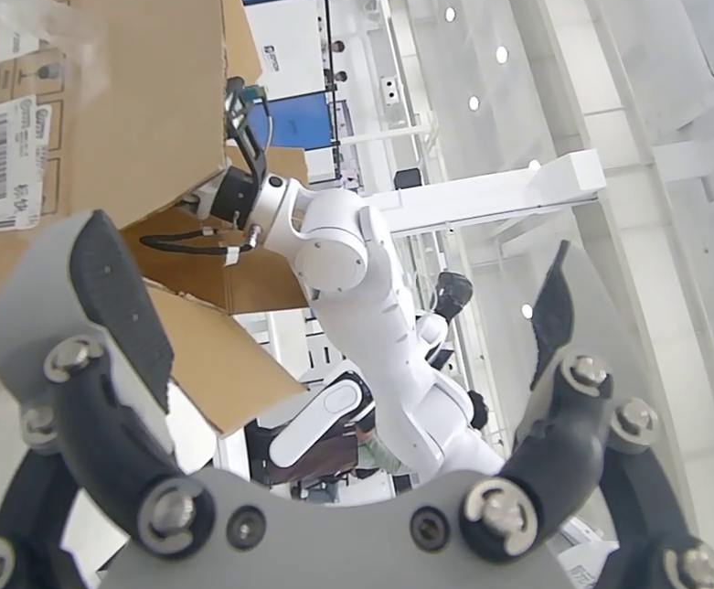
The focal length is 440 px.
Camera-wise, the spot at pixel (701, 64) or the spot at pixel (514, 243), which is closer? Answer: The spot at pixel (701, 64) is closer.
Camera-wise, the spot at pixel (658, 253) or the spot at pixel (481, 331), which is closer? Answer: The spot at pixel (658, 253) is closer.
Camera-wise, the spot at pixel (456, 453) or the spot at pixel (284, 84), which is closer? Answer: The spot at pixel (456, 453) is closer.
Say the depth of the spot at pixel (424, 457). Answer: Roughly 0.5 m.
